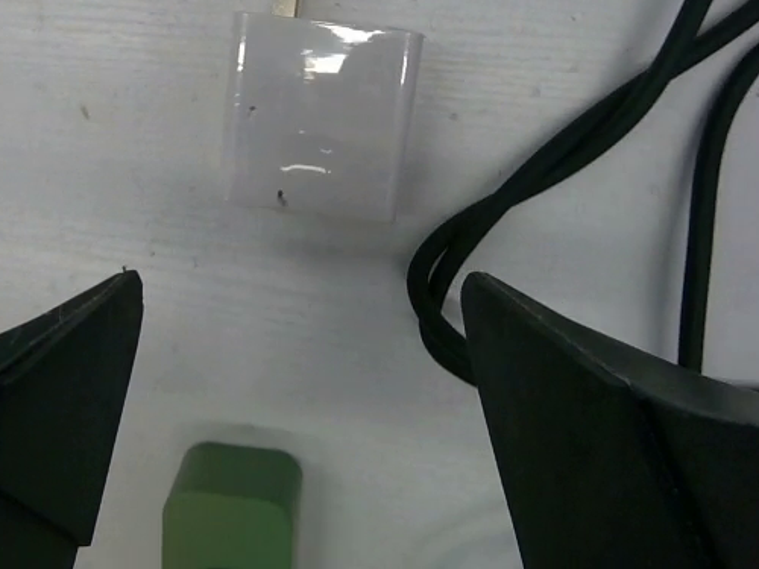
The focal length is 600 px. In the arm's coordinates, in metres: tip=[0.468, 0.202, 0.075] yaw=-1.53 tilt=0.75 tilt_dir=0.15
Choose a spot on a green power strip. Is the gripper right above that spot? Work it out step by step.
Green power strip: pixel (231, 506)
Where the gripper would land: (320, 244)
Error right in the picture ≈ -0.029 m
Error up in the picture ≈ -0.086 m
Picture right, in the arm's axes = (cos(yaw), sin(yaw)) = (cos(-1.53), sin(-1.53)) = (0.041, -0.999)
Picture up, in the arm's axes = (-sin(yaw), cos(yaw)) = (0.999, 0.041)
Move = error right · picture right + error up · picture up = -0.029 · (0.041, -0.999) + (-0.086) · (0.999, 0.041) = (-0.087, 0.025) m
Target = tip + move = (0.468, 0.202) + (-0.087, 0.025) = (0.381, 0.227) m
Length of the move = √((-0.087)² + 0.025²) = 0.091 m
Lined up (within 0.02 m)? 0.091 ≥ 0.02, so no
